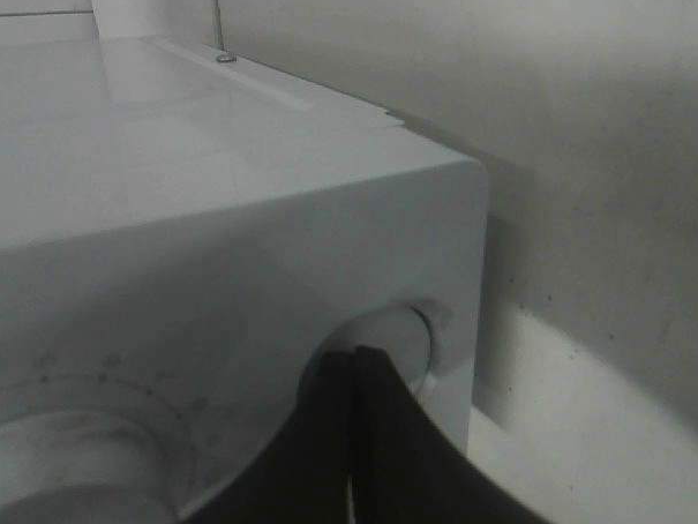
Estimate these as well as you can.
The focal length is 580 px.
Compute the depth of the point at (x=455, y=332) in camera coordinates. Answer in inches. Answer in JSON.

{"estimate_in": 5.2}

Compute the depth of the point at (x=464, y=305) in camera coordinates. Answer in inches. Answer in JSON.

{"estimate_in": 5.1}

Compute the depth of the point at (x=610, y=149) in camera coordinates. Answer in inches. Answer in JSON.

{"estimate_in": 4.4}

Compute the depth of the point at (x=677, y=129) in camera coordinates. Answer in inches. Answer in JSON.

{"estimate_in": 3.9}

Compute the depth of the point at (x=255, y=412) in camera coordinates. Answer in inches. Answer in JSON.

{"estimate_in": 4.4}

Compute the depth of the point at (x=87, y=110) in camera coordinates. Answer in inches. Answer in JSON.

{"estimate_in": 6.1}

